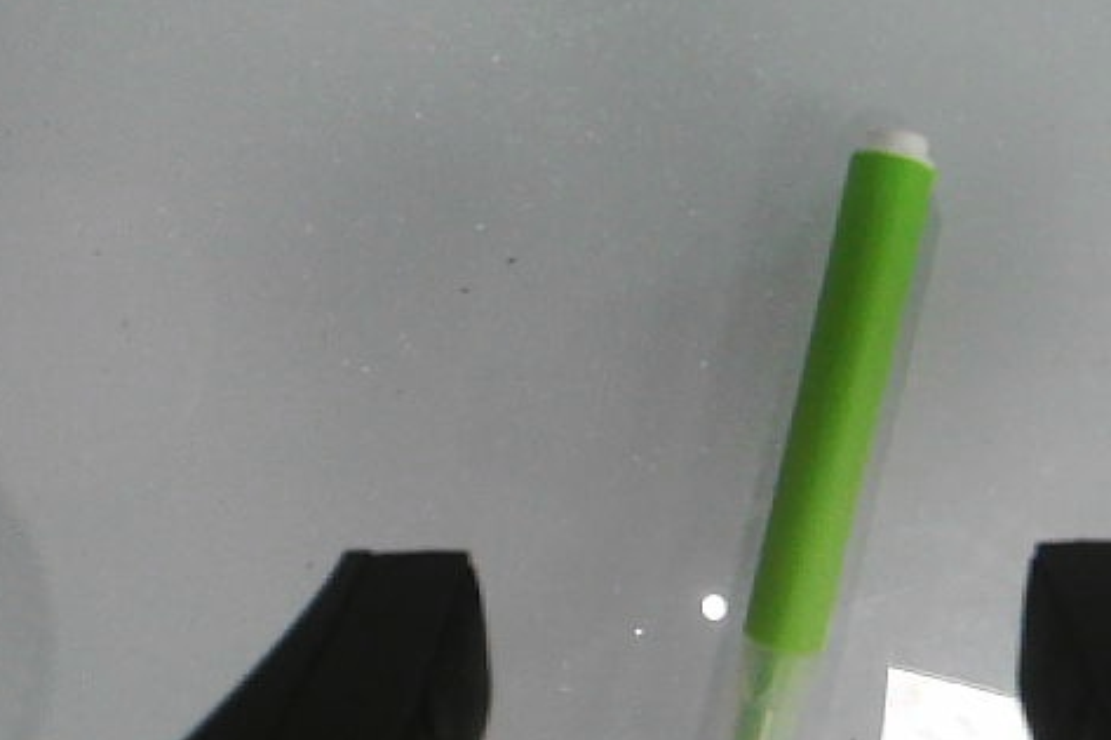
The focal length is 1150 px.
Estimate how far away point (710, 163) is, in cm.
22.5
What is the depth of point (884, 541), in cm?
22.1
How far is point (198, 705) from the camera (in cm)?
22.8
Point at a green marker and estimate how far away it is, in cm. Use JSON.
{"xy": [884, 207], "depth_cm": 20.5}
